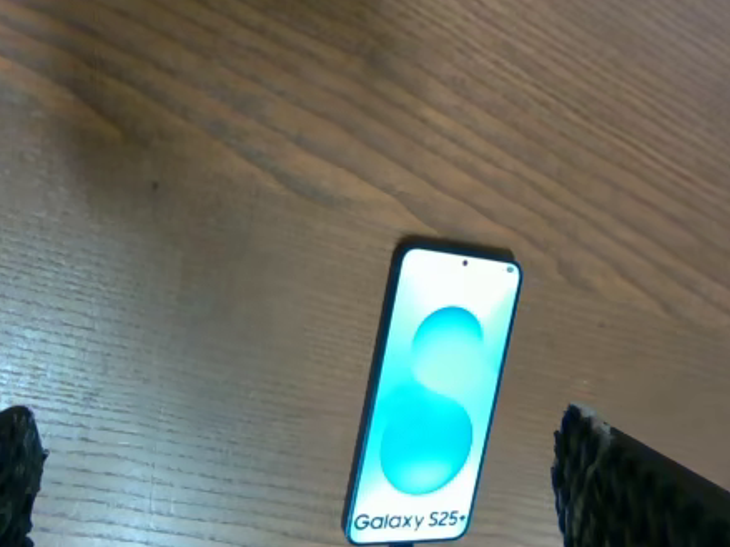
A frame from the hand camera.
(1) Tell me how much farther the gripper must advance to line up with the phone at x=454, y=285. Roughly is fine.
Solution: ~17 cm
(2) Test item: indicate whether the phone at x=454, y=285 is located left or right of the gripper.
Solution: right
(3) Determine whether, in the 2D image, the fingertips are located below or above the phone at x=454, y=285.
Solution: below
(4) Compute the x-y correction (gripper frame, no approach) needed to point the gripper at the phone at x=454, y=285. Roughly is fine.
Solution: right: 7 cm; down: 6 cm
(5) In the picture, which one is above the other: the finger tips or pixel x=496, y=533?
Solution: the finger tips
